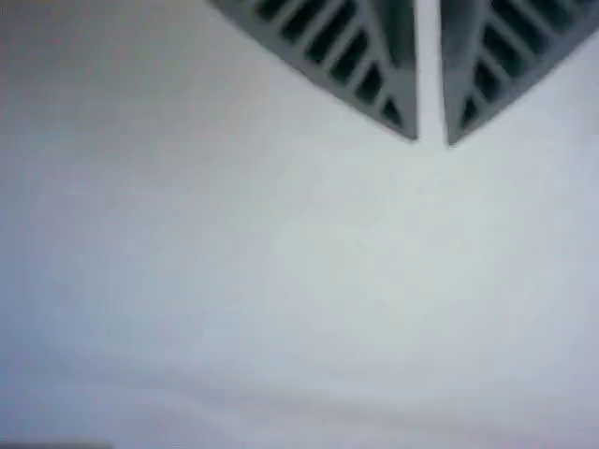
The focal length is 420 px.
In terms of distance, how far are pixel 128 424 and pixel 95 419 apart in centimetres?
1.4

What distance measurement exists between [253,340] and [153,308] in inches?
1.99

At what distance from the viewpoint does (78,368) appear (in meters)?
0.185

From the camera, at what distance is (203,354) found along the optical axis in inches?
7.67

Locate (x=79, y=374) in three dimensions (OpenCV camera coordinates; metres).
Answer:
(-0.095, 0.065, 0.184)

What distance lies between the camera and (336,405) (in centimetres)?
19.1

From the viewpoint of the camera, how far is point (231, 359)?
0.640 ft

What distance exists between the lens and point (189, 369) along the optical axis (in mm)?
191

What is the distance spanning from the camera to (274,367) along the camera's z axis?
0.643ft

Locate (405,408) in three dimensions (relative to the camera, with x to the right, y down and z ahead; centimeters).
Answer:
(4.9, 8.4, 19.4)

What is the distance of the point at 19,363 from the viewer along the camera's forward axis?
7.21 inches

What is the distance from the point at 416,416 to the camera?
19.3 centimetres

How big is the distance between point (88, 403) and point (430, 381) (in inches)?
6.02
